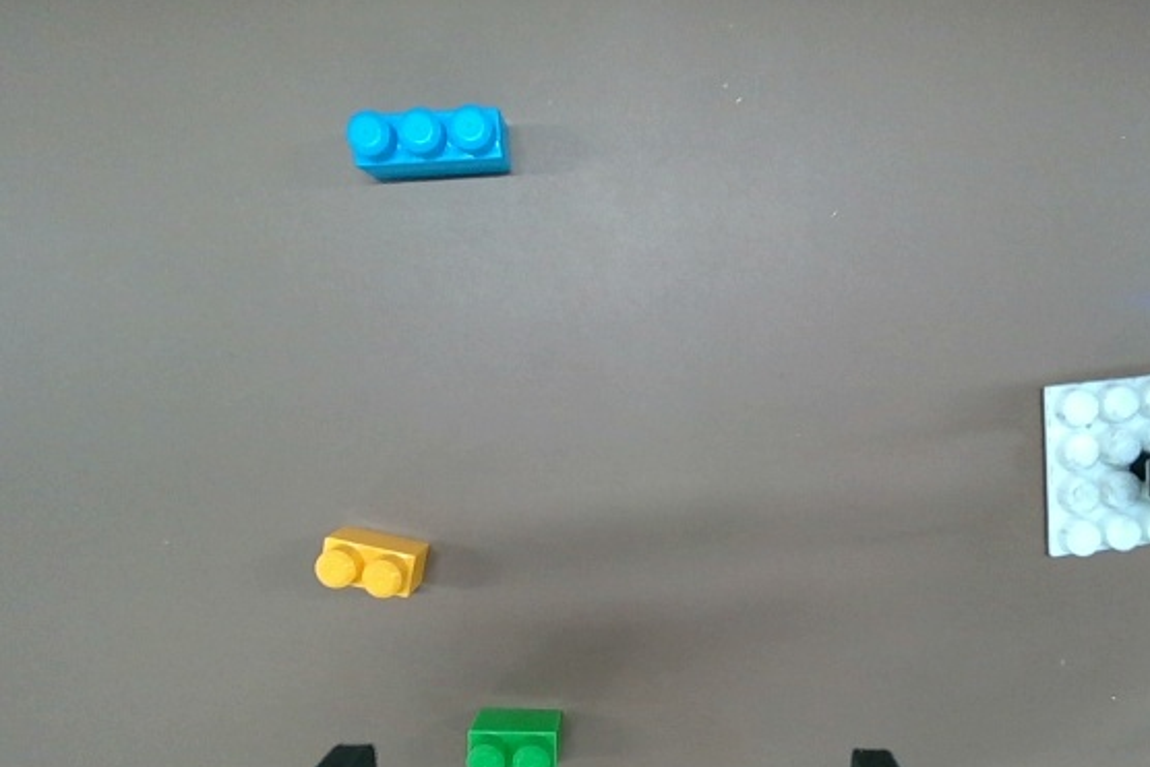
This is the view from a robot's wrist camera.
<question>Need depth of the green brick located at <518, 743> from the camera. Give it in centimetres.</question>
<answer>56.9 cm</answer>
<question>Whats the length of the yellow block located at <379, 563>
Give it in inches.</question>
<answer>2.7 in</answer>
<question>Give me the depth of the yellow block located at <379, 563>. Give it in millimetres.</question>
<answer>537 mm</answer>
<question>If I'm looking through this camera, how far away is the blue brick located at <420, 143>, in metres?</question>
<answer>0.501 m</answer>
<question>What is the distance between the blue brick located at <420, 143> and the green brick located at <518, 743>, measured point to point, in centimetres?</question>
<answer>40.9 cm</answer>
